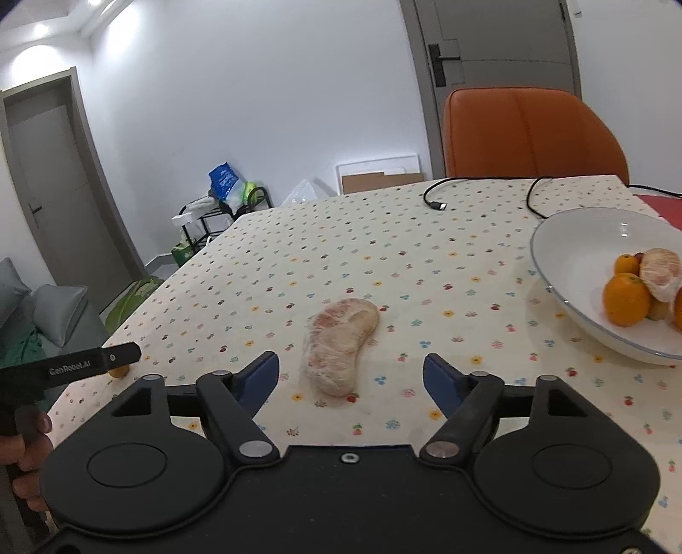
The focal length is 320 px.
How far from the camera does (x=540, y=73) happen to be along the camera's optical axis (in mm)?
1153

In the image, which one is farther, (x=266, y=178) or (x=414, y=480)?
(x=266, y=178)

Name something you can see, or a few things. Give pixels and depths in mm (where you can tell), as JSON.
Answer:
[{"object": "table", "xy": [426, 264], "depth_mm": 306}, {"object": "orange chair", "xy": [533, 131], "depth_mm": 561}, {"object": "white bowl", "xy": [567, 238], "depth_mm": 244}, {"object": "peeled pomelo segment", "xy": [341, 345], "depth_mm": 219}, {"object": "black cable", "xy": [434, 205]}]

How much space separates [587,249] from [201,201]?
2.074 metres

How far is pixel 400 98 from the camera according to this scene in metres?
1.458

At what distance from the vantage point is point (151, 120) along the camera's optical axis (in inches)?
70.35

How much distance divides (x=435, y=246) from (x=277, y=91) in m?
1.703

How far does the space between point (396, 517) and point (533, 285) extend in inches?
9.95

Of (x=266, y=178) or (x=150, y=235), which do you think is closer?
(x=266, y=178)

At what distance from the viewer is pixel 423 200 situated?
0.452m

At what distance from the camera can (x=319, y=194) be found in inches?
65.93

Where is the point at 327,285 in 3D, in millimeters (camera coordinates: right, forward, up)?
(-23, 313, -3)

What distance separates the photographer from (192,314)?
0.325 meters

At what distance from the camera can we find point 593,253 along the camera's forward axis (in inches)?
9.38

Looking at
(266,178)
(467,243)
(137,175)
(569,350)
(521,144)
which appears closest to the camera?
(569,350)

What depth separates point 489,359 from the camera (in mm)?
191

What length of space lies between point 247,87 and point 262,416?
1.942 meters

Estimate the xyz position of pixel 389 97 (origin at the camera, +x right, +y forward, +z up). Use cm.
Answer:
(20.2, 146.6, 97.1)
